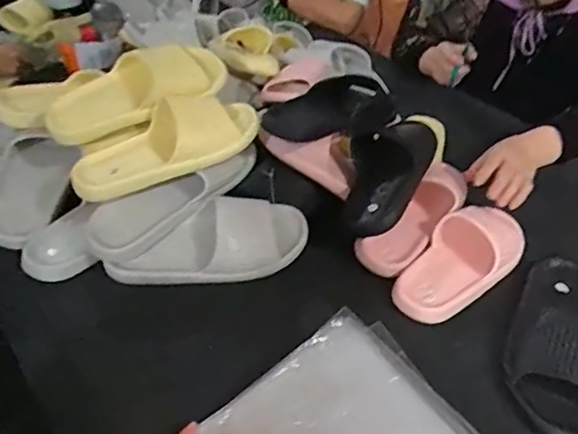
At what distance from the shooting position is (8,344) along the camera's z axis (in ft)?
2.240

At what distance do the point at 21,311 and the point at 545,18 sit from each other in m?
1.084

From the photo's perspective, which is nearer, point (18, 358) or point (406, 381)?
point (406, 381)

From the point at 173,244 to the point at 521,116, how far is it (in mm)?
859

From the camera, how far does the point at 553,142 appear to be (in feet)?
2.855

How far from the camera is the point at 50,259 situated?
0.728 m

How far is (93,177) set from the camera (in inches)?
28.03

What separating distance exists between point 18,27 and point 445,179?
145.5 centimetres

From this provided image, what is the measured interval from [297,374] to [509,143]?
506 millimetres

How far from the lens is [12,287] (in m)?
0.713

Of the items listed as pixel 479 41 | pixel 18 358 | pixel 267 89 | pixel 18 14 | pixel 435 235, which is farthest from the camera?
pixel 18 14

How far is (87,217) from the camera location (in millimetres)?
734

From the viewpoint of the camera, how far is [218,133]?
28.93 inches

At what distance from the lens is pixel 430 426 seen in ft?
1.696

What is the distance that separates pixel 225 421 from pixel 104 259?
280 mm

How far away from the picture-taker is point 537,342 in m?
0.626

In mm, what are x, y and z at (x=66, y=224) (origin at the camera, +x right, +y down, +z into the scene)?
(-302, 10, 758)

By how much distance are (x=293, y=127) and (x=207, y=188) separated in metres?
0.155

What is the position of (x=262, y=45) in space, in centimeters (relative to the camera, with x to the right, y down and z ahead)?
(-5.4, -34.5, 112.4)

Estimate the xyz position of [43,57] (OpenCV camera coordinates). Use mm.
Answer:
(-638, -413, 1447)

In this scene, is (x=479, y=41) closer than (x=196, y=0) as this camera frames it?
Yes

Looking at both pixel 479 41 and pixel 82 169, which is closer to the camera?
pixel 82 169

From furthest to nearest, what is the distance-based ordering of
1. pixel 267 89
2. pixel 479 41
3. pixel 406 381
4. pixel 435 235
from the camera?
pixel 479 41 → pixel 267 89 → pixel 435 235 → pixel 406 381
